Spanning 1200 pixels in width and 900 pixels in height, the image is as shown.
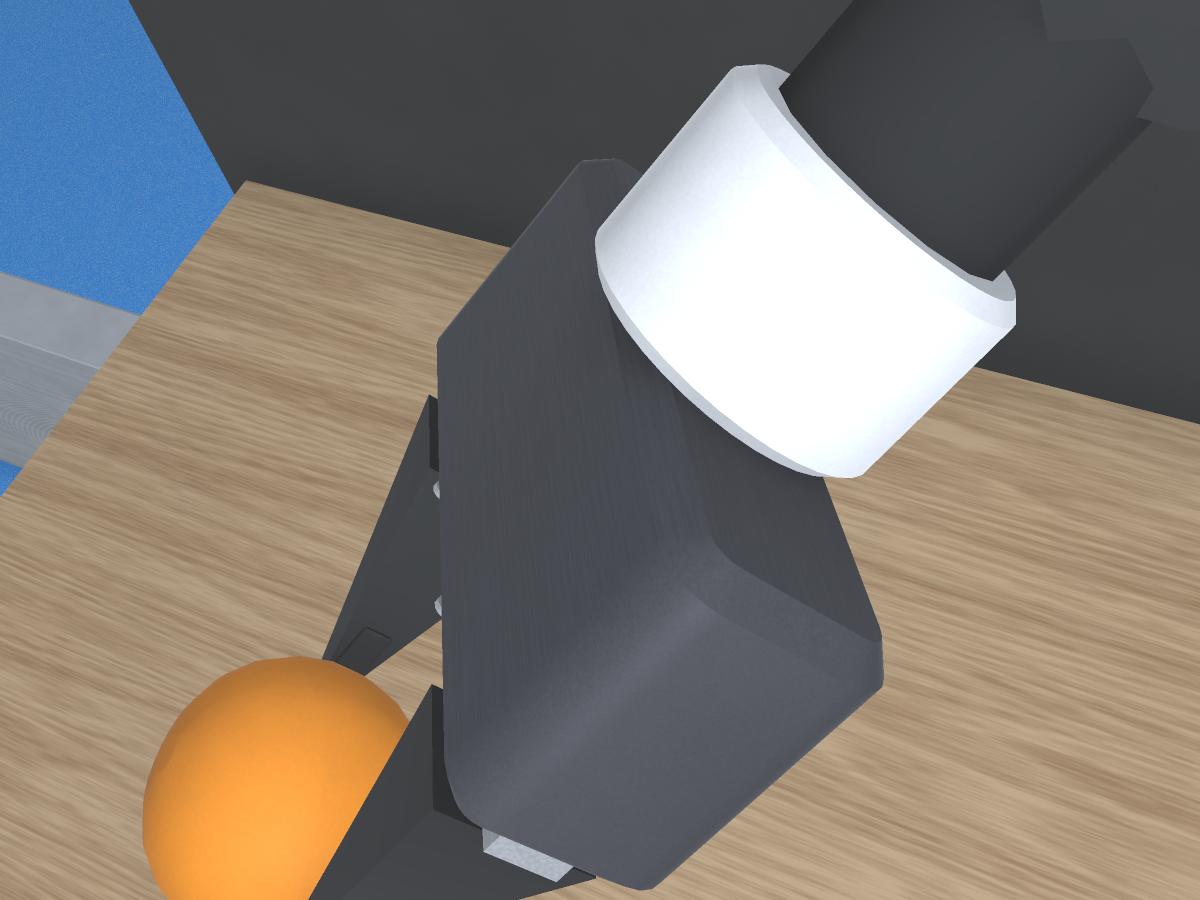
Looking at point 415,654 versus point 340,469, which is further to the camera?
point 340,469

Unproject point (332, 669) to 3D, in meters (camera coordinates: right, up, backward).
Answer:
(-0.056, -0.046, -0.302)

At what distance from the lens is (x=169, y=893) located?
287 millimetres

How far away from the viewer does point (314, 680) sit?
294 mm

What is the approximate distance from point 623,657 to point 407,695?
0.273 meters

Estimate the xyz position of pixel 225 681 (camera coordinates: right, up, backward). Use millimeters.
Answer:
(-77, -47, -298)

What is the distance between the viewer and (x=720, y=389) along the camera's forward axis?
0.221 metres

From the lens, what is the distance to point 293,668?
298 mm

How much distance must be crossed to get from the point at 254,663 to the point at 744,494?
13.6 cm

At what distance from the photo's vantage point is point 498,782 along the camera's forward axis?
20.9cm

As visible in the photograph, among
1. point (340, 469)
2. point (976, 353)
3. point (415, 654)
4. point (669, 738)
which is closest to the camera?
point (669, 738)

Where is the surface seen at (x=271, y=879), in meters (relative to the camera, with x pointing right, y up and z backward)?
(-0.062, -0.082, -0.276)

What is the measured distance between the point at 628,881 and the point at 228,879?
0.094 m

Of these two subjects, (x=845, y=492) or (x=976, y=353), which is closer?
(x=976, y=353)

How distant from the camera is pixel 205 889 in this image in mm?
279

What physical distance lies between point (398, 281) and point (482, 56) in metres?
0.114

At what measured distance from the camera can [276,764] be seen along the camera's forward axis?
0.914 ft

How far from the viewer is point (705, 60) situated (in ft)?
1.409

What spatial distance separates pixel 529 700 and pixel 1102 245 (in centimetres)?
27.8

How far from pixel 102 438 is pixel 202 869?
0.299m

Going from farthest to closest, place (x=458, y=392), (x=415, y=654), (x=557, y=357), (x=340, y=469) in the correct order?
(x=340, y=469) → (x=415, y=654) → (x=458, y=392) → (x=557, y=357)

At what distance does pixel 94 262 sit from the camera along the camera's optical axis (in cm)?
194.2

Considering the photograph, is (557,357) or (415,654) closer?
(557,357)
